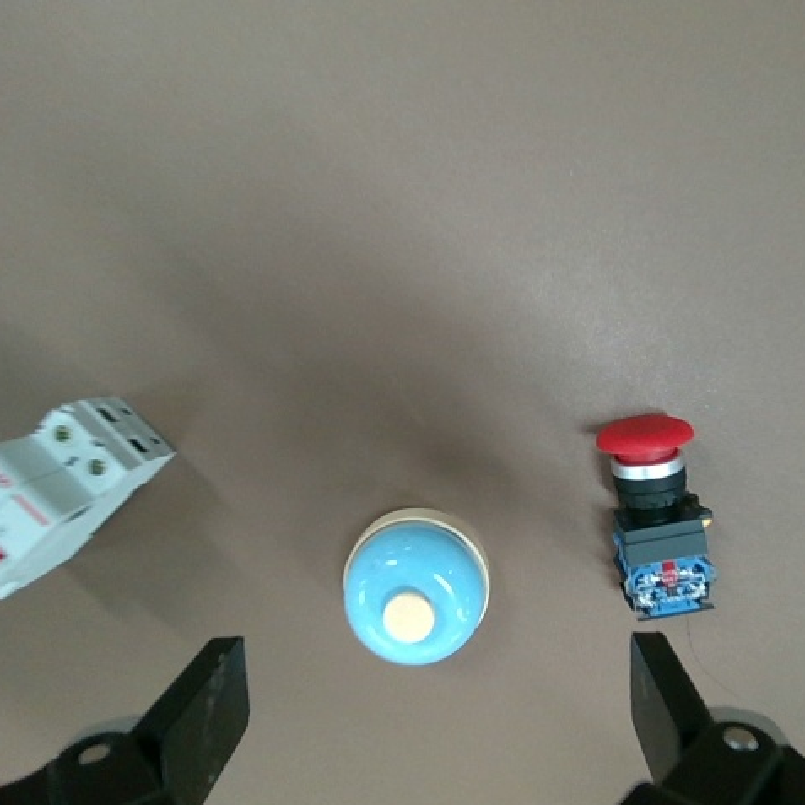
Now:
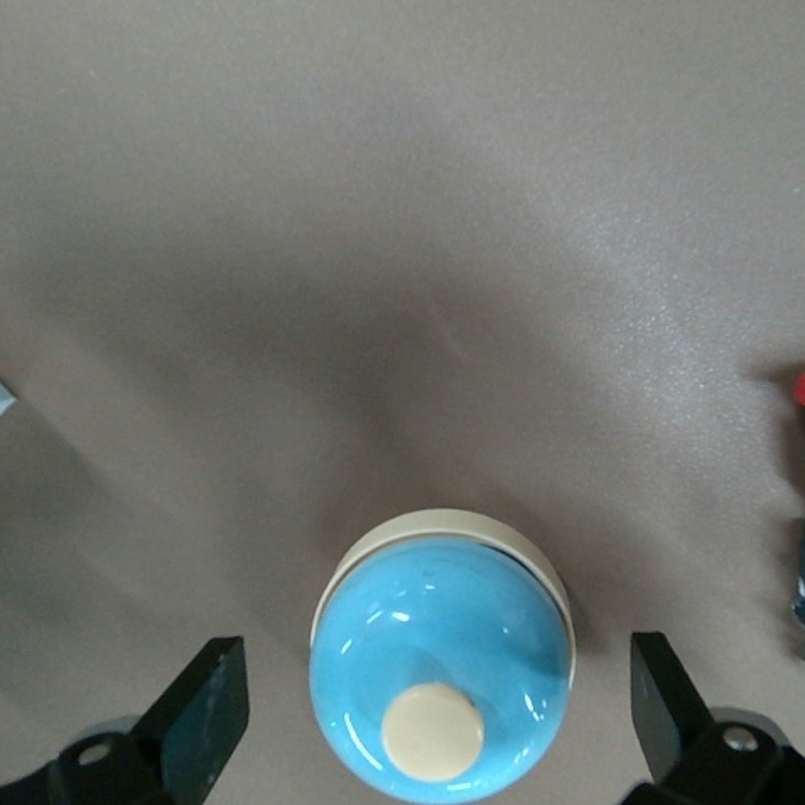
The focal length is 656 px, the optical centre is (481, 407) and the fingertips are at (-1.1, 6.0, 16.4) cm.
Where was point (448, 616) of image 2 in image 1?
[417, 562]
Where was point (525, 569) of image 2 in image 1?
[460, 539]
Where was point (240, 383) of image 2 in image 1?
[301, 441]
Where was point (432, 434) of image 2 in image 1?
[408, 466]
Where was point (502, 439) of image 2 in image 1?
[446, 468]
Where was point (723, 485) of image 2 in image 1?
[569, 491]
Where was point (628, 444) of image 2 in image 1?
[515, 469]
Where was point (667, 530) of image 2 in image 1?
[540, 517]
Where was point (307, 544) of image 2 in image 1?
[339, 530]
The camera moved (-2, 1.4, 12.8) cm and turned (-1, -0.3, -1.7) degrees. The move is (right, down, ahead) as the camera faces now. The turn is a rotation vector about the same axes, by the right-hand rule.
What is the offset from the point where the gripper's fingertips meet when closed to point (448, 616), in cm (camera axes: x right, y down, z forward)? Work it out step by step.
Match in image 1: (417, 562)
Lens distortion: small
With the camera's turn undone = (417, 562) rotated by (1, 0.3, 1.7) degrees = (416, 548)
Parallax in y = 548 − 616 = -68 px
Pixels from centre = 548 − 407 = 141 px
Depth = (focal length × move down − pixels from centre × move ahead) ÷ parallax = (656 × 1.4 − 141 × 12.8) ÷ (-68) = (918.4 − 1804.8) ÷ (-68) = -886.4 ÷ (-68) = 13.0 cm
Right of the camera = (x − centre x) × depth ÷ focal length = (448 − 481) × 13.0 ÷ 656 = -0.7 cm
Down from the camera = (y − centre y) × depth ÷ focal length = (616 − 407) × 13.0 ÷ 656 = 4.1 cm
Offset = (right, down, depth) − fingertips = (-0.7, 4.1, 13.0) − (-1.1, 6.0, 16.4) = (0.4, -1.9, -3.4) cm
Between the fingers? no
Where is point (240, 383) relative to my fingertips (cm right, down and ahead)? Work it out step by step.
Match in image 1: (301, 441)
Lens distortion: small
With the camera's turn undone = (301, 441) rotated by (1, 0.3, 1.7) degrees = (304, 424)
Parallax in x = 304 − 240 = 64 px
Pixels from centre = 304 − 481 = -177 px
Depth = (focal length × move right − pixels from centre × move ahead) ÷ parallax = (656 × (-2) − (-177) × 12.8) ÷ 64 = (-1312 − (-2265.6)) ÷ 64 = 953.6 ÷ 64 = 14.9 cm
Right of the camera = (x − centre x) × depth ÷ focal length = (240 − 481) × 14.9 ÷ 656 = -5.5 cm
Down from the camera = (y − centre y) × depth ÷ focal length = (383 − 407) × 14.9 ÷ 656 = -0.5 cm
Offset = (right, down, depth) − fingertips = (-5.5, -0.5, 14.9) − (-1.1, 6.0, 16.4) = (-4.4, -6.5, -1.5) cm
Between the fingers? no
